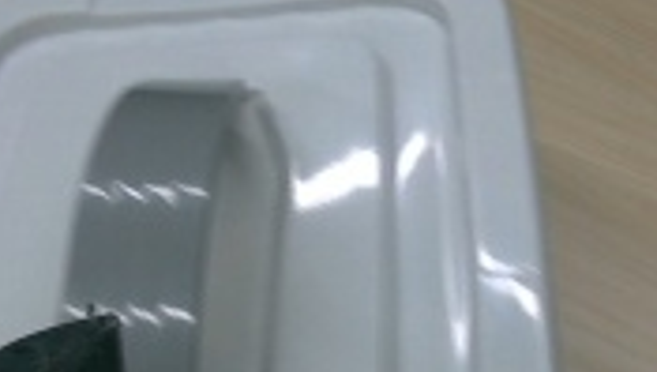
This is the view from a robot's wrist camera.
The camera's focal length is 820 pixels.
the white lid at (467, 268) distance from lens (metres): 0.19
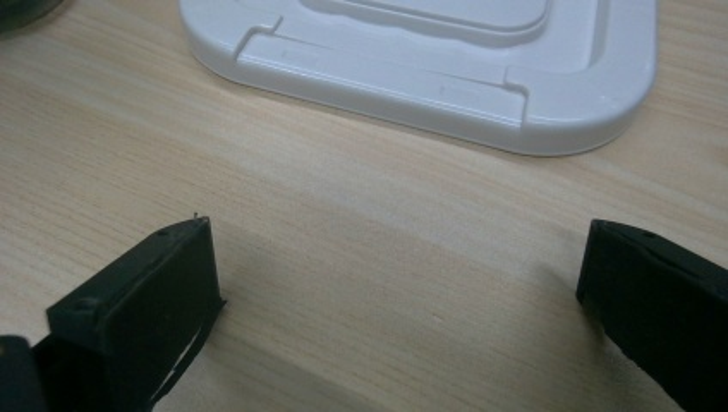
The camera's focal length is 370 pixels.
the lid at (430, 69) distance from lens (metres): 0.12
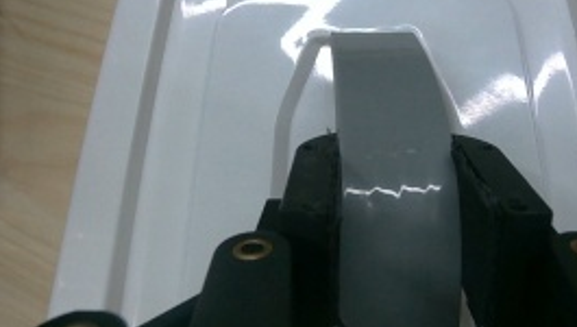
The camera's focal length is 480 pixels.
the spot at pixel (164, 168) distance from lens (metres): 0.16
